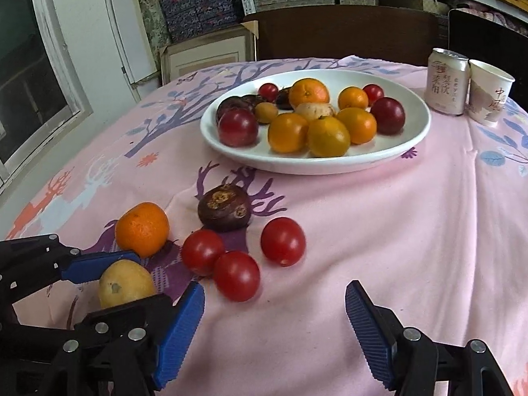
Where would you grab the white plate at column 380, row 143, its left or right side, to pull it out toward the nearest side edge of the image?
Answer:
Right.
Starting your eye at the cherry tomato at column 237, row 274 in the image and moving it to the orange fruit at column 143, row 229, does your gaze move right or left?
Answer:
Left.
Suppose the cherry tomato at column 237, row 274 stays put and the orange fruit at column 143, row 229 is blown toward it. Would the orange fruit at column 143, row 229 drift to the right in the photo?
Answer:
Yes.
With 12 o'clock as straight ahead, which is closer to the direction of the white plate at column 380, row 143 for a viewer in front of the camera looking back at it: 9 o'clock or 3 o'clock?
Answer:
9 o'clock.
